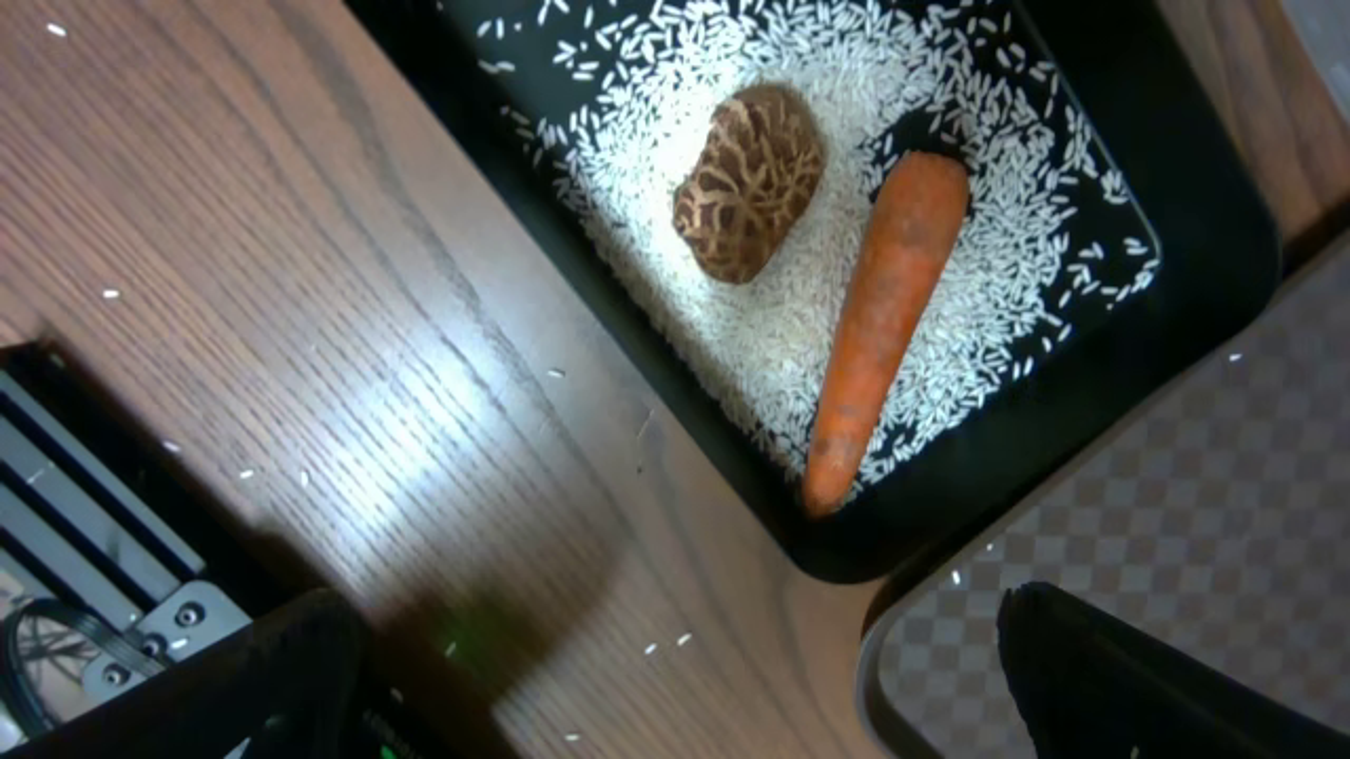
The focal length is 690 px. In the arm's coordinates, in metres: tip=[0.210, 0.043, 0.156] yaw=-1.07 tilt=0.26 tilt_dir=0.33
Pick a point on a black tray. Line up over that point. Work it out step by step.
Black tray: at (931, 507)
Where the gripper would land: (660, 384)
Offset right in the image: about 0.103 m
Offset up in the image: about -0.046 m
Image right, in the arm's axes = (cos(yaw), sin(yaw)) = (cos(-1.07), sin(-1.07)) = (0.480, -0.877)
Image up, in the arm's axes = (-sin(yaw), cos(yaw)) = (0.877, 0.480)
Move = offset right * image right + offset up * image up = 0.103 * (0.480, -0.877) + (-0.046) * (0.877, 0.480) = (0.009, -0.112) m
New position = tip + move = (0.210, 0.043) + (0.009, -0.112) = (0.219, -0.069) m
Distance to move = sqrt(0.009^2 + (-0.112)^2) = 0.112 m
Lined up to begin with (within 0.02 m)? 0.112 >= 0.02, so no
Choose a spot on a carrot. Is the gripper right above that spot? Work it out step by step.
Carrot: at (924, 190)
Where the gripper would land: (660, 384)
Offset right in the image: about 0.085 m
Offset up in the image: about 0.068 m
Image right, in the arm's axes = (cos(yaw), sin(yaw)) = (cos(-1.07), sin(-1.07)) = (0.480, -0.877)
Image up, in the arm's axes = (-sin(yaw), cos(yaw)) = (0.877, 0.480)
Move = offset right * image right + offset up * image up = 0.085 * (0.480, -0.877) + 0.068 * (0.877, 0.480) = (0.100, -0.042) m
New position = tip + move = (0.210, 0.043) + (0.100, -0.042) = (0.310, 0.001) m
Distance to move = sqrt(0.100^2 + (-0.042)^2) = 0.108 m
Lined up (within 0.02 m)? 0.108 >= 0.02, so no
